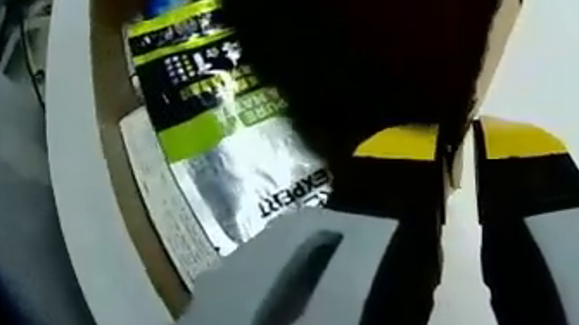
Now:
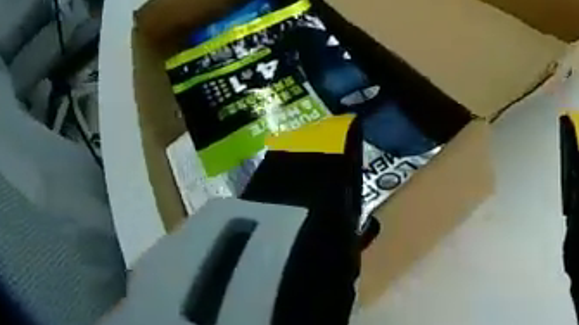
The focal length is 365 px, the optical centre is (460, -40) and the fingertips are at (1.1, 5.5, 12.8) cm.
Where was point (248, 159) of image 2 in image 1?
[212, 147]
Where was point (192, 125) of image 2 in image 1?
[152, 102]
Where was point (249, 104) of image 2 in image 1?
[214, 86]
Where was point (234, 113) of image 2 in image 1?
[198, 94]
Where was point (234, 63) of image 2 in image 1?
[199, 38]
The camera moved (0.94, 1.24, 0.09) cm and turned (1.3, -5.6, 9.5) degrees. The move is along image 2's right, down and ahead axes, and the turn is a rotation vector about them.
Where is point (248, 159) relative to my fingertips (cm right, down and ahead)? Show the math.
In image 1: (212, 147)
Lens distortion: too large to triangulate
Depth ≈ 13.8 cm
Right of the camera ≈ -10.5 cm
Down from the camera ≈ 9.9 cm
From the fingertips = (right, down, depth) - fingertips = (-10.5, 9.9, 13.8) - (1.1, 5.5, 12.8) = (-11.6, 4.4, 1.0) cm
Between the fingers? no
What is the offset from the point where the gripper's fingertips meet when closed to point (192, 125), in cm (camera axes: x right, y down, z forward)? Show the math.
In image 1: (152, 102)
Lens distortion: too large to triangulate
Depth ≈ 14.4 cm
Right of the camera ≈ -14.7 cm
Down from the camera ≈ 9.0 cm
From the fingertips = (right, down, depth) - fingertips = (-14.7, 9.0, 14.4) - (1.1, 5.5, 12.8) = (-15.8, 3.5, 1.6) cm
Between the fingers? no
